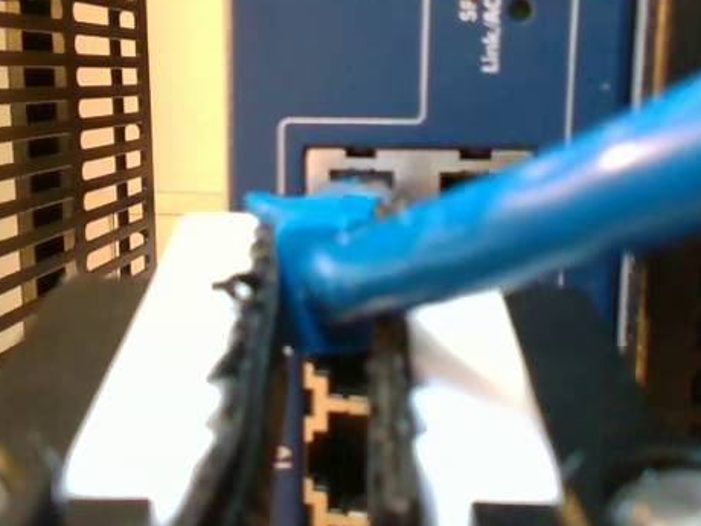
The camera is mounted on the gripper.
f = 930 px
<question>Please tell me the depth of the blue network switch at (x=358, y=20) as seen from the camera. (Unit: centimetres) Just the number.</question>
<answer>10.3</answer>
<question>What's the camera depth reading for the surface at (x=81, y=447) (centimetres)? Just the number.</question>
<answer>7.0</answer>
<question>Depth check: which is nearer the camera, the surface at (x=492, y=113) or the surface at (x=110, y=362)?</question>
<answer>surface at (x=110, y=362)</answer>
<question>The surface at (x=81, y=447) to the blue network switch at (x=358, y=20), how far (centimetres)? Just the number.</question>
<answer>5.7</answer>
